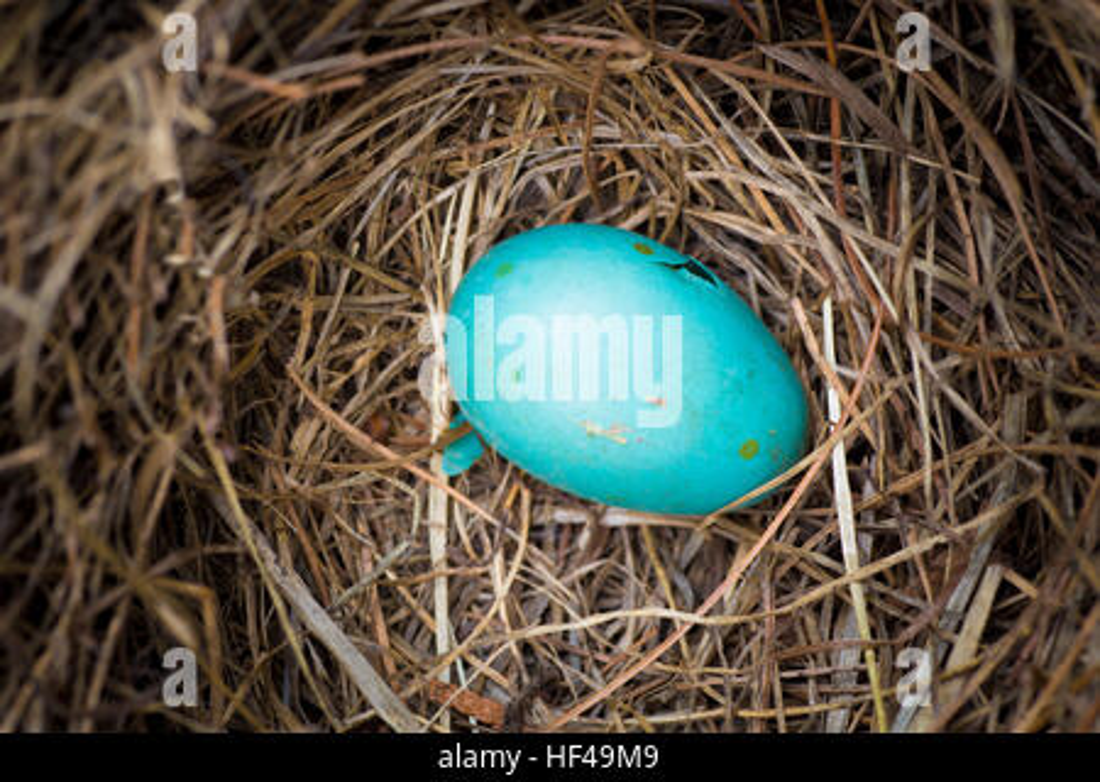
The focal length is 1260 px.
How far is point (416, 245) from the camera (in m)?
0.104
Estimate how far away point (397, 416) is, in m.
0.105
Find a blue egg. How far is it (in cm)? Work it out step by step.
Location: (622, 372)
Edge pixels: (455, 294), (803, 453)
Size in pixels = sqrt((803 - 455)^2 + (453 - 294)^2) = 383 px
Physical size ≈ 2.8 cm
Depth = focal length * physical size / size in pixels = 1260 * 2.8 / 383 = 9.2 cm
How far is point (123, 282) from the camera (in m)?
0.080
